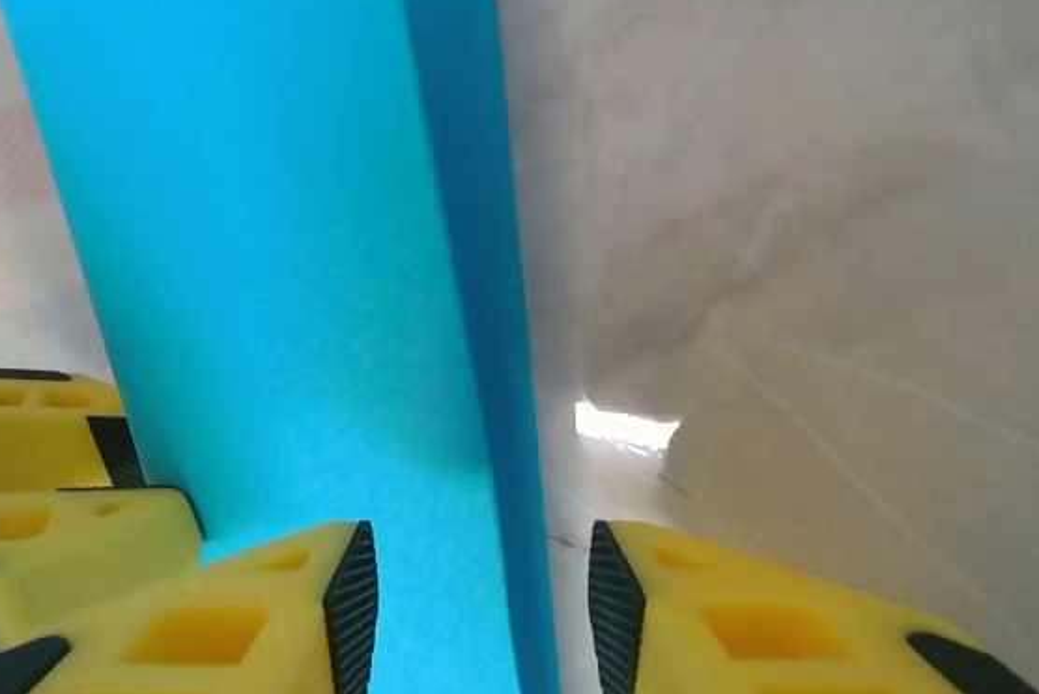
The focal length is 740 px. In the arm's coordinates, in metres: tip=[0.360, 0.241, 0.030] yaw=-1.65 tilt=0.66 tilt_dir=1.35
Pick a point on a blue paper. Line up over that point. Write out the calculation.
Blue paper: at (213, 53)
Where the gripper would land: (560, 484)
Error right in the image ≈ -0.046 m
Error up in the image ≈ 0.061 m
Image right, in the arm's axes = (cos(yaw), sin(yaw)) = (cos(-1.65), sin(-1.65)) = (-0.079, -0.997)
Image up, in the arm's axes = (-sin(yaw), cos(yaw)) = (0.997, -0.079)
Move = error right × image right + error up × image up = -0.046 × (-0.079, -0.997) + 0.061 × (0.997, -0.079) = (0.064, 0.041) m
New position = tip + move = (0.360, 0.241) + (0.064, 0.041) = (0.424, 0.282) m
Length of the move = √(0.064² + 0.041²) = 0.076 m
Lined up to begin with (within 0.02 m)? 0.076 ≥ 0.02, so no
